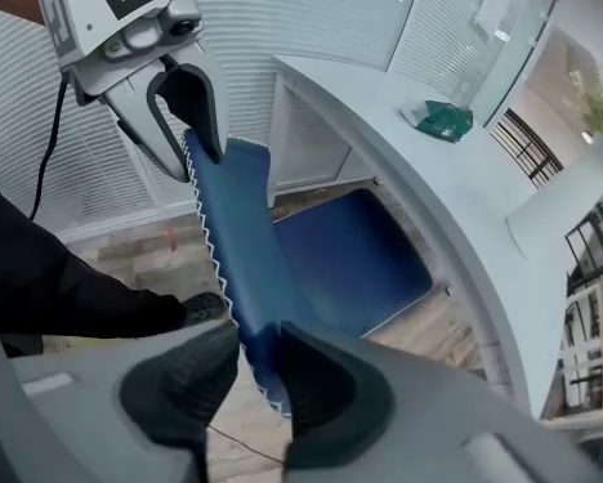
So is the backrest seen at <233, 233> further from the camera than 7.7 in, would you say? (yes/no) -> No.
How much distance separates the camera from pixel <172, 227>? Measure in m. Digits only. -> 0.903
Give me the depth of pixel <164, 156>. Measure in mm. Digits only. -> 119
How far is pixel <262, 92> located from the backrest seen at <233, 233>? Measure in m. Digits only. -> 0.710
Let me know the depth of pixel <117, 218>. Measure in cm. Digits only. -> 74.5
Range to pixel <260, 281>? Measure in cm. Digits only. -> 13.5
